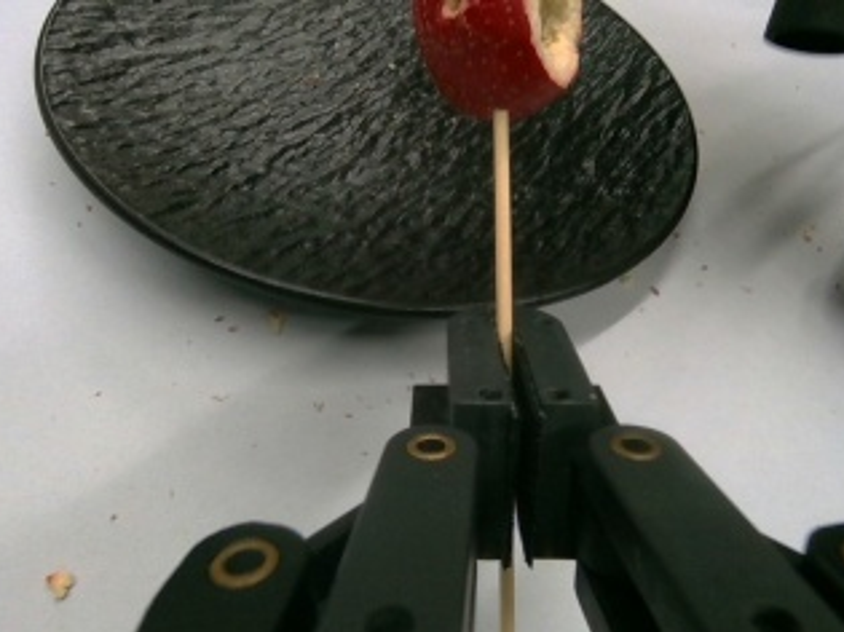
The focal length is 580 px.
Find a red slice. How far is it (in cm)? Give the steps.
Position in the image: (497, 44)
Edge pixels: (424, 60), (577, 60)
Apparent size = 577 - 424 = 153 px
True size: about 2.4 cm
Distance = focal length * true size / apparent size = 580 * 2.4 / 153 = 9.1 cm
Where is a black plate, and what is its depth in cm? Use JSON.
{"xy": [253, 121], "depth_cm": 17.9}
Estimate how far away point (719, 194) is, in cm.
21.9
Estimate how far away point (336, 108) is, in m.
0.192
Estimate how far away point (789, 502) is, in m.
0.149
